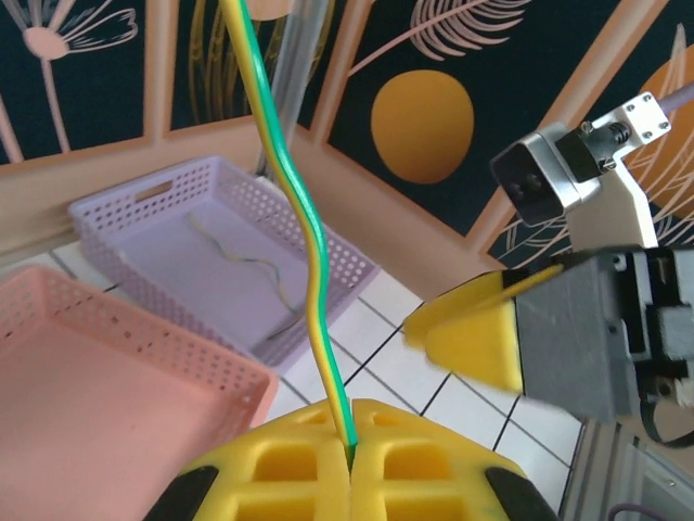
Measure the spot at (x=91, y=268) to the spot at (x=132, y=227), straight line.
1: 0.120 meters 2: 0.084 meters 3: 0.041 meters 4: 0.058 meters
=> 2: 0.084 meters
How much further away from here is the spot at (x=450, y=80) than the spot at (x=653, y=78)?
1: 0.039 meters 2: 0.072 meters 3: 0.135 meters 4: 0.021 meters
=> 3: 0.135 meters
quick q: the spot at (x=416, y=170) farther from cam than the spot at (x=287, y=383)?
1: No 2: Yes
=> 2: Yes
Is distance camera to the spot at (x=91, y=268) smaller than 0.3 meters?
1: No 2: Yes
=> 1: No
The spot at (x=132, y=227) or the spot at (x=103, y=413): which one is nearer the camera?
1: the spot at (x=132, y=227) 2: the spot at (x=103, y=413)
=> 2: the spot at (x=103, y=413)
